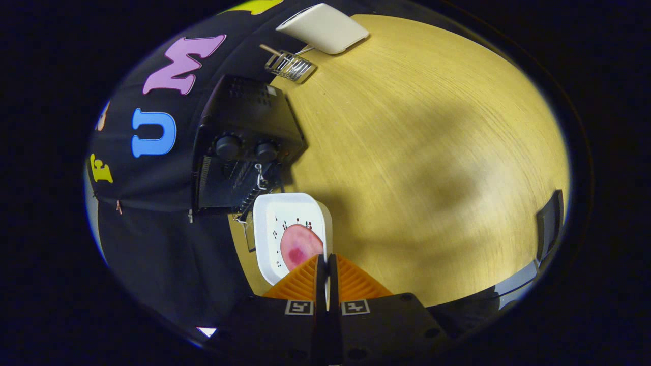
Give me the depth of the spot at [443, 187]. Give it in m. Roughly 0.158 metres from the viewpoint.
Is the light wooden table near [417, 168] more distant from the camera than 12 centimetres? Yes.
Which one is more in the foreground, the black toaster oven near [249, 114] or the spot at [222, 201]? That would be the black toaster oven near [249, 114].
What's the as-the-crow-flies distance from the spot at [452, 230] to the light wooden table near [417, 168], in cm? They're about 9.6 centimetres apart.
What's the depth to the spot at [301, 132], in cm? Around 32.1 centimetres.
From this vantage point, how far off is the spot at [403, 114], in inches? Depth: 7.2 inches.
